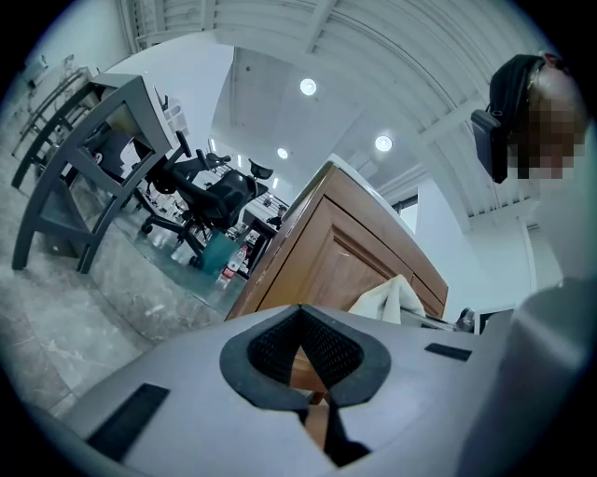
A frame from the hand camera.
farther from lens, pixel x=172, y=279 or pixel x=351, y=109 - pixel x=351, y=109
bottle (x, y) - x=231, y=271
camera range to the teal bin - 0.92 m
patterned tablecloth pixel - not in frame
